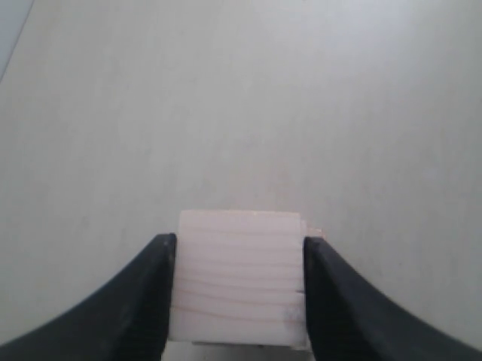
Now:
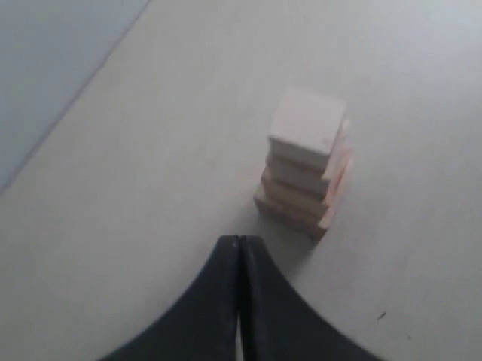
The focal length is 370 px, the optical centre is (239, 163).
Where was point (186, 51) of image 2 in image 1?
[65, 145]
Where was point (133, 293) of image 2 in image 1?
out of view
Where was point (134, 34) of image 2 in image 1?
out of view
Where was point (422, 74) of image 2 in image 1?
[355, 82]
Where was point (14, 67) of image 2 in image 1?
out of view
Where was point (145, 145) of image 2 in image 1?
[46, 290]
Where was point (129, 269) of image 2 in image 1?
out of view
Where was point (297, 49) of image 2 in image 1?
[201, 98]
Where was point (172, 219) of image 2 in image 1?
out of view
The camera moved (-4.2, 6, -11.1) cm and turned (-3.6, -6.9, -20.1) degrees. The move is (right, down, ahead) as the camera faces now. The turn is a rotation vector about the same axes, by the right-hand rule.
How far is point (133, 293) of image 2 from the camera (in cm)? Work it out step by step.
Match in image 1: out of view, so can't triangulate
Depth ≈ 43.5 cm
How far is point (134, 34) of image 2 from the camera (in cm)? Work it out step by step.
Match in image 1: out of view, so can't triangulate
Depth ≈ 55.7 cm
